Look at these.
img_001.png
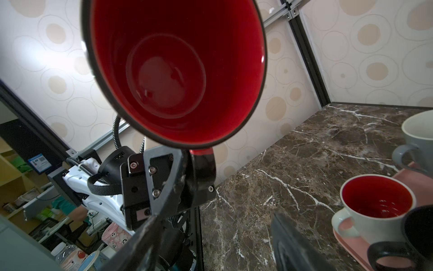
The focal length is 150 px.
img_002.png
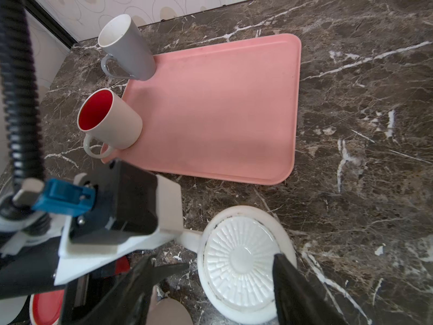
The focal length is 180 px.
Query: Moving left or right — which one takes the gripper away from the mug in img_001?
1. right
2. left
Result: 2
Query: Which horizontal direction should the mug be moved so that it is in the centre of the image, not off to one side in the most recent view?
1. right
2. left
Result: 1
